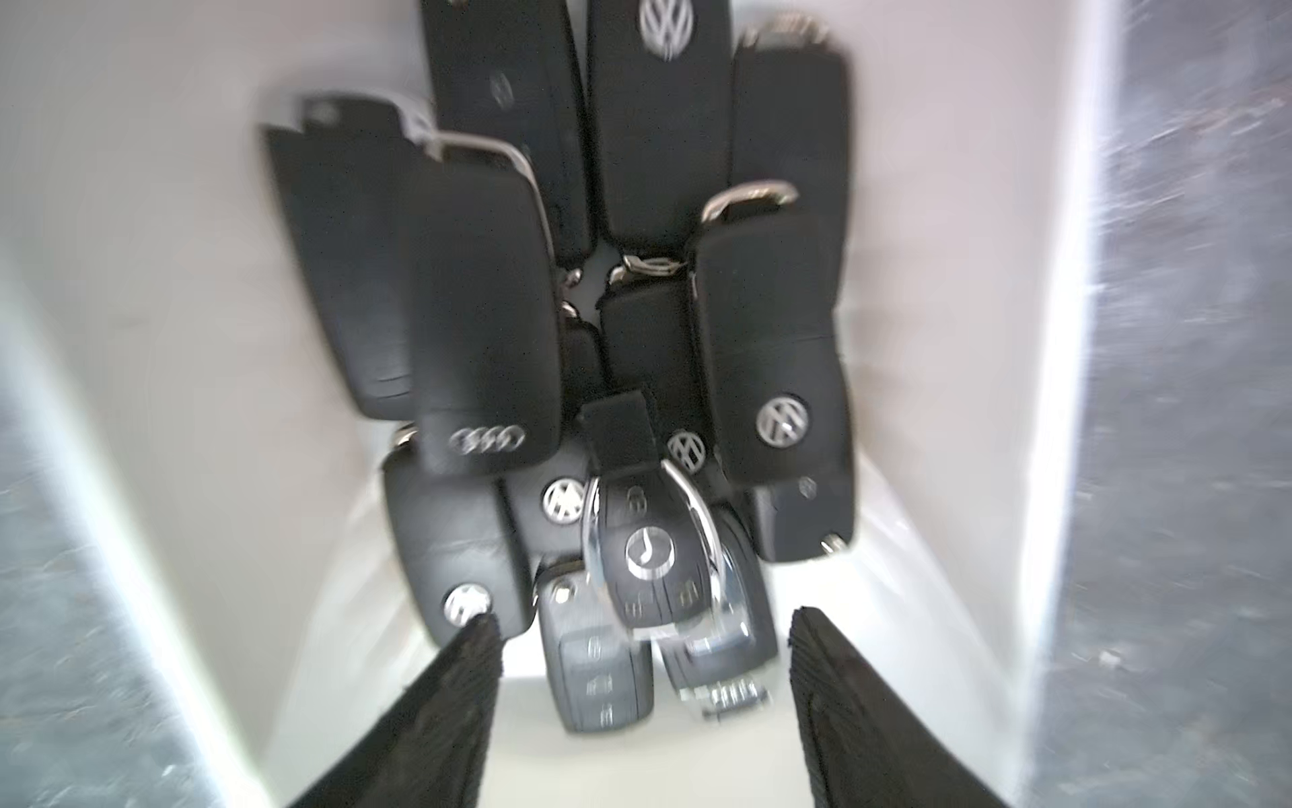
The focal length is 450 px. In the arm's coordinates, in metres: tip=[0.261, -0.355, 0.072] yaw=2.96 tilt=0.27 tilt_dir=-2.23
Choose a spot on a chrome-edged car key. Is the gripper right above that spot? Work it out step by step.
Chrome-edged car key: at (649, 553)
Spot straight below the gripper: (630, 554)
Gap right in the image ≈ 0.005 m
Gap up in the image ≈ 0.000 m
Image right, in the arm's axes = (cos(yaw), sin(yaw)) = (cos(2.96), sin(2.96)) = (-0.984, 0.181)
Image up, in the arm's axes = (-sin(yaw), cos(yaw)) = (-0.181, -0.984)
Move = gap right × image right + gap up × image up = 0.005 × (-0.984, 0.181) + 0.000 × (-0.181, -0.984) = (-0.005, 0.001) m
Goal = tip + move = (0.261, -0.355) + (-0.005, 0.001) = (0.256, -0.354) m
Distance to move = √((-0.005)² + 0.001²) = 0.005 m
Lined up (within 0.02 m)? 0.005 < 0.02, so yes
